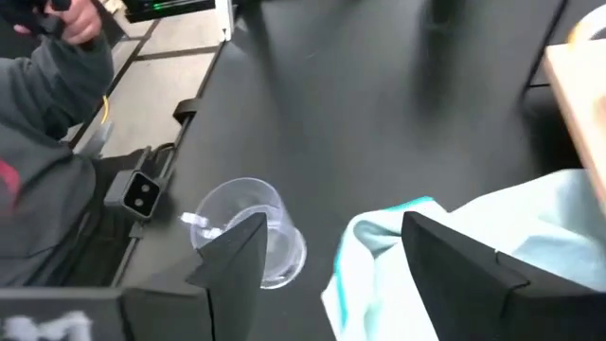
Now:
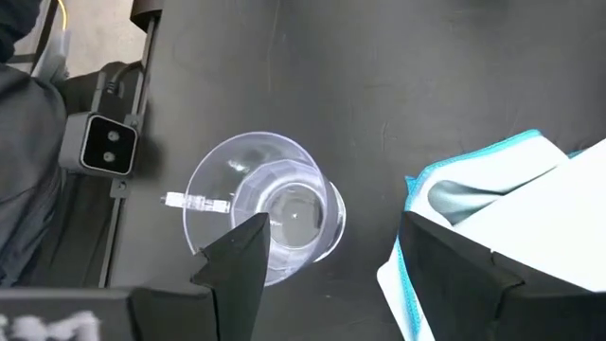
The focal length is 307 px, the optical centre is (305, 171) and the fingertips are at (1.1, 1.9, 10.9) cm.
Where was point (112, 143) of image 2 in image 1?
[143, 193]
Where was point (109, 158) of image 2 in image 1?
[139, 203]
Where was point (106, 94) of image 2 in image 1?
[147, 160]
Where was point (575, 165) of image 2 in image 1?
[450, 216]
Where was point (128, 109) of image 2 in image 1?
[157, 173]
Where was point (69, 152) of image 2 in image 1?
[114, 194]
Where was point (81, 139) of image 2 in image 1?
[124, 187]
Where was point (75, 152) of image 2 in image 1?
[118, 195]
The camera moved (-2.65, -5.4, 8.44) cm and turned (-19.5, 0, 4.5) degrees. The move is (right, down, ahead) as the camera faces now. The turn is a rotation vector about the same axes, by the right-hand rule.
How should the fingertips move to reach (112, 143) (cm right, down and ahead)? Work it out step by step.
Match in image 1: (143, 193)
Lens distortion: small
Corrected for the turn = (143, 193) rotated by (19.5, 0, -4.5) degrees = (137, 100)
Shift in y = 100 - 143 = -43 px
Pixels from centre = 100 - 171 = -71 px
Depth = (focal length * move down - pixels from centre * move ahead) / shift = (307 * (-5.4) - (-71) * 8.44) / (-43) = (-1657.8 - (-599.24)) / (-43) = -1058.56 / (-43) = 24.6 cm
Right of the camera ≈ -15.6 cm
Down from the camera ≈ -2.3 cm
Offset = (right, down, depth) - fingertips = (-15.6, -2.3, 24.6) - (1.1, 1.9, 10.9) = (-16.7, -4.2, 13.7) cm
Between the fingers? no
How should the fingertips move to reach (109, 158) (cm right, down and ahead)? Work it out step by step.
Match in image 1: (139, 203)
Lens distortion: small
Corrected for the turn = (139, 203) rotated by (19.5, 0, -4.5) degrees = (135, 111)
Shift in y = 111 - 158 = -47 px
Pixels from centre = 111 - 171 = -60 px
Depth = (focal length * move down - pixels from centre * move ahead) / shift = (307 * (-5.4) - (-60) * 8.44) / (-47) = (-1657.8 - (-506.4)) / (-47) = -1151.4 / (-47) = 24.5 cm
Right of the camera ≈ -15.8 cm
Down from the camera ≈ -1.1 cm
Offset = (right, down, depth) - fingertips = (-15.8, -1.1, 24.5) - (1.1, 1.9, 10.9) = (-16.9, -3.0, 13.6) cm
Between the fingers? no
